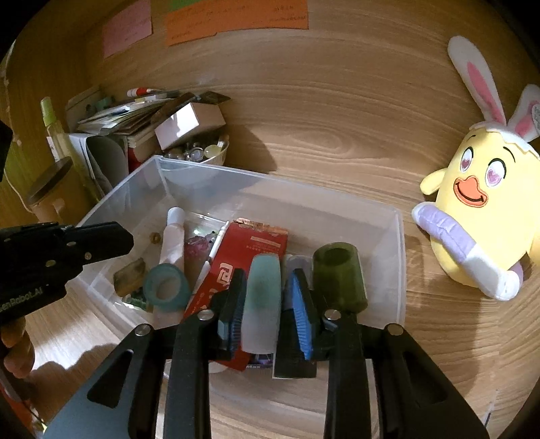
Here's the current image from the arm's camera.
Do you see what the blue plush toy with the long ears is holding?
The plush toy is yellow, not blue.

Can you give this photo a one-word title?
Clutter

i need the depth for the teal tape roll located at (165, 287)
(Unit: inches) Just the number.
6.3

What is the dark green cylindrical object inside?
A clear plastic bin

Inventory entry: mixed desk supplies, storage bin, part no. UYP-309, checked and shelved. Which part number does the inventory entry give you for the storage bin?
The part number is UYP-309.

